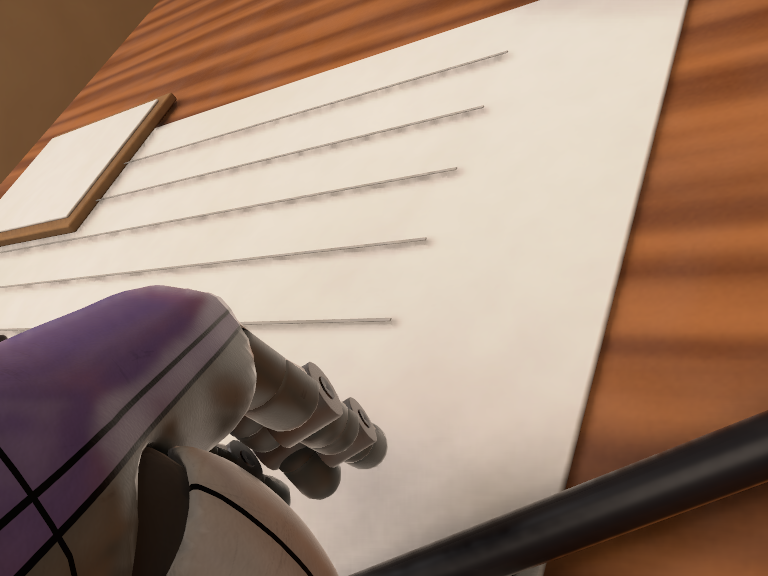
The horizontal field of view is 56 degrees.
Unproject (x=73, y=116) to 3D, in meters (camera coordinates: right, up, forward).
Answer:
(-0.384, 0.212, 0.891)

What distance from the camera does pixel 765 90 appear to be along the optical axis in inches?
10.93

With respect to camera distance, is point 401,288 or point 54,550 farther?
point 401,288

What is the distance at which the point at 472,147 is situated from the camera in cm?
35.8

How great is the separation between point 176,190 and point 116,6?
173.4 centimetres

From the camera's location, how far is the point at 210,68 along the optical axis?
701 mm

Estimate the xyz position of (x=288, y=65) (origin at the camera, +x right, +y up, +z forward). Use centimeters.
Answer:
(-7.8, 18.1, 58.6)

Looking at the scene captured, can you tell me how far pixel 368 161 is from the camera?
40.7 cm

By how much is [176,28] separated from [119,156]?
0.321 meters

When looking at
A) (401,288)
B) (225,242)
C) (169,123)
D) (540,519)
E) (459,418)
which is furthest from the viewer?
(169,123)

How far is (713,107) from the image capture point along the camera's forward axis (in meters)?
0.287

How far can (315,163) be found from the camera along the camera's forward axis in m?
0.441

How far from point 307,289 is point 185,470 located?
0.876ft

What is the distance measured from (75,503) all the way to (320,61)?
0.522 metres

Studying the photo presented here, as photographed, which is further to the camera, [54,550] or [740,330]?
[740,330]

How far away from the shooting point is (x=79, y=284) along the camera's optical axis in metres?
0.526

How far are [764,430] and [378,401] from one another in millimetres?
141

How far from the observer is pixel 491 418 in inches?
9.70

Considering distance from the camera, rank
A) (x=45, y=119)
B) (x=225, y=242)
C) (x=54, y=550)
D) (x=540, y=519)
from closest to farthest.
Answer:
(x=54, y=550) → (x=540, y=519) → (x=225, y=242) → (x=45, y=119)

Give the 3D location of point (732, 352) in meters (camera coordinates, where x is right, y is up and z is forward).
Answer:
(0.105, -0.019, 0.217)

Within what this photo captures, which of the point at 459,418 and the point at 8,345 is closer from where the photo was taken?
the point at 8,345

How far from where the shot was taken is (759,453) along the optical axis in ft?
0.583

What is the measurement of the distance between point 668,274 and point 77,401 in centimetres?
21.5
